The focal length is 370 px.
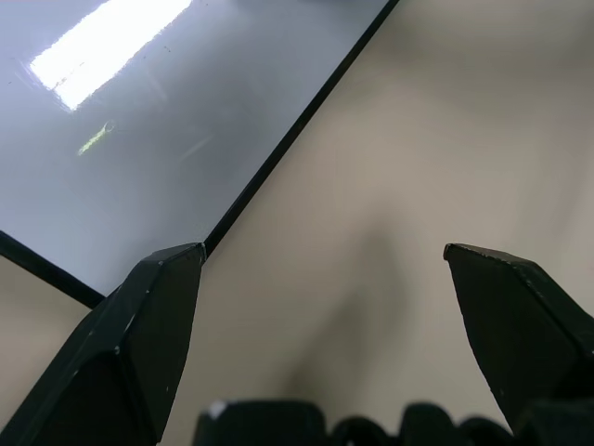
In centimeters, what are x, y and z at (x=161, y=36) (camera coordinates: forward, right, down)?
(12.3, -4.6, -6.4)

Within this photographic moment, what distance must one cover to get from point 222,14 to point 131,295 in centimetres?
11.2

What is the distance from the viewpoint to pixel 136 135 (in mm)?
116

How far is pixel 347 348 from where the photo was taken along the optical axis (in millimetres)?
129

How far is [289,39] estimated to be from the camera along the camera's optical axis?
14.6cm

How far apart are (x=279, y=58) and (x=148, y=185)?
0.07 meters

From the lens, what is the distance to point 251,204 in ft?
0.43

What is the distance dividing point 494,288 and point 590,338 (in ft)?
0.07

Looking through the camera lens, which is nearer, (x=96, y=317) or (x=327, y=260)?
(x=96, y=317)

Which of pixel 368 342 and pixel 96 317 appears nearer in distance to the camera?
pixel 96 317

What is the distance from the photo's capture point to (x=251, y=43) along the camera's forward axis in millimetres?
138

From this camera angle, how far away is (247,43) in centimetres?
13.7

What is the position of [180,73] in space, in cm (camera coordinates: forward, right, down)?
(12.5, -4.0, -5.2)

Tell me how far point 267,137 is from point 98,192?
0.06m

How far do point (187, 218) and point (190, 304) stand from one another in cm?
3.6

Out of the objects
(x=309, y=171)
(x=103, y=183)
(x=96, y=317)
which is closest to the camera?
(x=96, y=317)

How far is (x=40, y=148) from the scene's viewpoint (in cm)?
10.1

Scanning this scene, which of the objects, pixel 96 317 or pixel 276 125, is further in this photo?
pixel 276 125

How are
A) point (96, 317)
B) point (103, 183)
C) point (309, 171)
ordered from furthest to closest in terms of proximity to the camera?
point (309, 171) → point (103, 183) → point (96, 317)

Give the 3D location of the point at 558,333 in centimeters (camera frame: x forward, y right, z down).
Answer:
(6.2, 4.5, 1.9)

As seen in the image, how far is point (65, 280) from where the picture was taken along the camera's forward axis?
0.335 ft

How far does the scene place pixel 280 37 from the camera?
144 mm

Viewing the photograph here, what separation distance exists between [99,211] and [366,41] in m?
0.14
